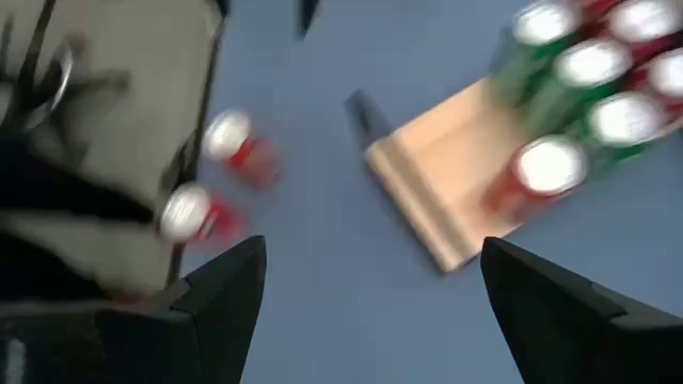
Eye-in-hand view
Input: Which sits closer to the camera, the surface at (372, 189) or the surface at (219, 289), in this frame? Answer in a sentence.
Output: Checking the surface at (372, 189) against the surface at (219, 289), the one with less depth is the surface at (219, 289).
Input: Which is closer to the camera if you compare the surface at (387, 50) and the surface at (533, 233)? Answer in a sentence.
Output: The surface at (387, 50) and the surface at (533, 233) differ in depth, and the closer of them is the surface at (533, 233).
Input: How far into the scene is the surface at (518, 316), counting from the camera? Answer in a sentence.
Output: The surface at (518, 316) sits 0.086 meters from the camera.
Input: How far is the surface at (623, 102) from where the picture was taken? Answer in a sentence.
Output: The scene depth at the surface at (623, 102) is 0.326 meters.
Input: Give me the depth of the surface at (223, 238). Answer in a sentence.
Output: The distance from the camera to the surface at (223, 238) comes out to 0.447 meters.
